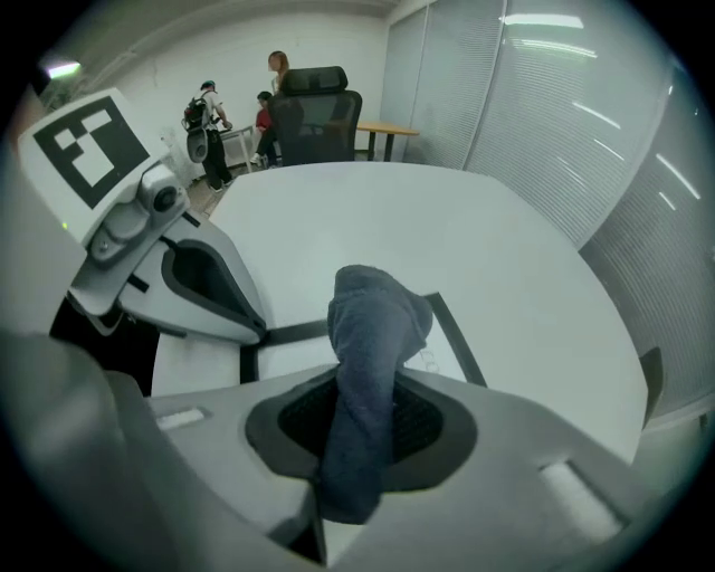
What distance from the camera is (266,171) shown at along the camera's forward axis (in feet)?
1.32

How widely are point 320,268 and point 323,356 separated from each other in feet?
0.33

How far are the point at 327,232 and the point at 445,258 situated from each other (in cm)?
17.0

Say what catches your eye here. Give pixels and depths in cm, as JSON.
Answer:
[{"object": "cloth", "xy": [374, 325], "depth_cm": 9.2}]

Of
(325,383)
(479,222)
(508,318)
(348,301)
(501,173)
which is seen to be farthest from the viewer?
(501,173)

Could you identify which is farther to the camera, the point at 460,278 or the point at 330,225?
the point at 330,225

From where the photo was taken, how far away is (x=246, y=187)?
1.126ft

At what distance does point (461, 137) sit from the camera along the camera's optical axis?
1089 millimetres

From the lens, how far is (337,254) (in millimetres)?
212

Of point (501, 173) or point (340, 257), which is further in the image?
point (501, 173)

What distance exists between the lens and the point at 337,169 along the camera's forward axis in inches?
15.75

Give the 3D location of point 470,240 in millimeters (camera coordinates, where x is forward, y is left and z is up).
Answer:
(252, -188, 71)

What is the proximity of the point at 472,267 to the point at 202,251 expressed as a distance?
300mm

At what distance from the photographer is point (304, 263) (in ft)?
0.66

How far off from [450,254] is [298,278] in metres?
0.21

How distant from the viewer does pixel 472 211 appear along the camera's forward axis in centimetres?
31.9

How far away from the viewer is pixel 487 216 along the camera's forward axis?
0.32 metres

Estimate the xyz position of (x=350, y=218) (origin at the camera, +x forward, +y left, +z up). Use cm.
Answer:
(26.1, 1.4, 10.3)
